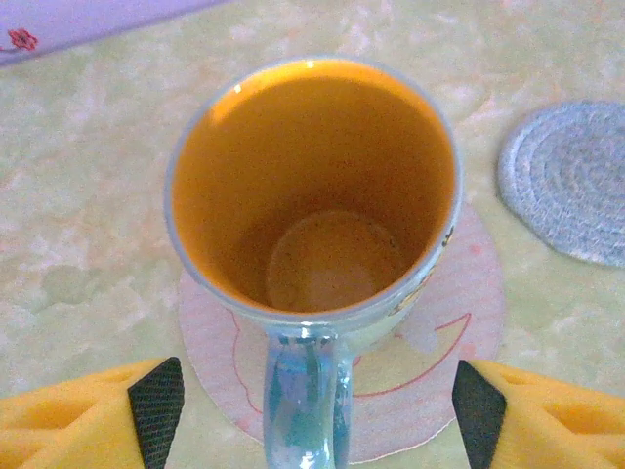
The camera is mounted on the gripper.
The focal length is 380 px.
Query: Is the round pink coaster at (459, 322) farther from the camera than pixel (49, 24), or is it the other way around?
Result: Pixel (49, 24)
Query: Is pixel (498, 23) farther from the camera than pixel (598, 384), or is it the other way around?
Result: Pixel (498, 23)
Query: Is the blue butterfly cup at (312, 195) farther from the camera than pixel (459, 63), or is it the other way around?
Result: Pixel (459, 63)
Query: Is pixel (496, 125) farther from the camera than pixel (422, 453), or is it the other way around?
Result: Pixel (496, 125)
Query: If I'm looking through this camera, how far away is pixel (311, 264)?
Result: Approx. 21.0 cm
